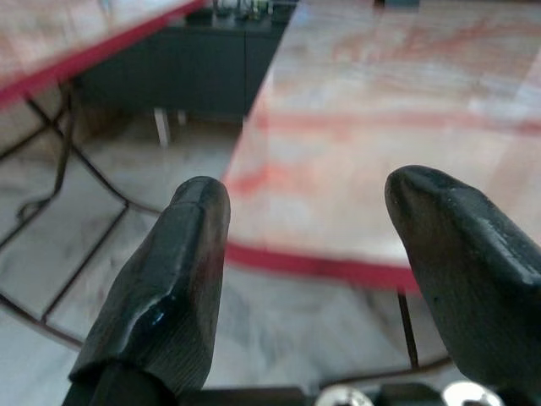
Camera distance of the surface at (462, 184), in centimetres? 7.9
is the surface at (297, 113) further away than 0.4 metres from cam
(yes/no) No
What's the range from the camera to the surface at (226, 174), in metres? 0.169
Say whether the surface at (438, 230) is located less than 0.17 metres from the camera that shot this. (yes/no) Yes
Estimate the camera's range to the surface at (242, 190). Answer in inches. 6.2
